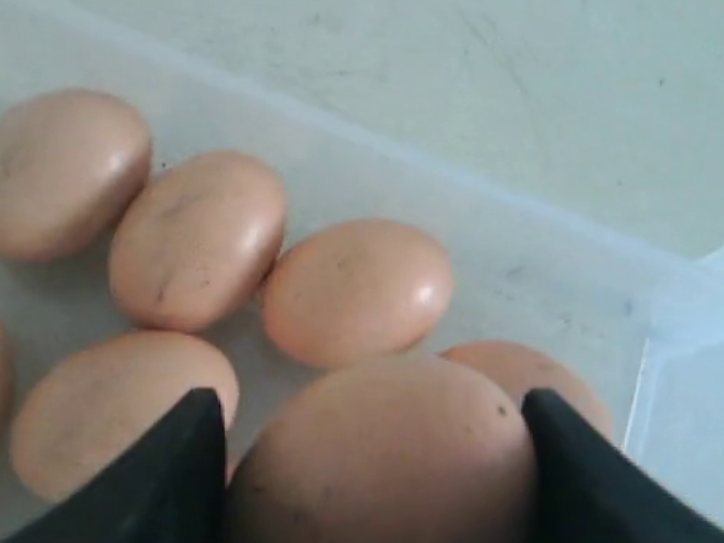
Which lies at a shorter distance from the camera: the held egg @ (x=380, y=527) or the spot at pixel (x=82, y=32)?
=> held egg @ (x=380, y=527)
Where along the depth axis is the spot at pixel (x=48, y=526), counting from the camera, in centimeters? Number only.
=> 7.8
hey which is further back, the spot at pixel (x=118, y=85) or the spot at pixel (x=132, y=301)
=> spot at pixel (x=118, y=85)
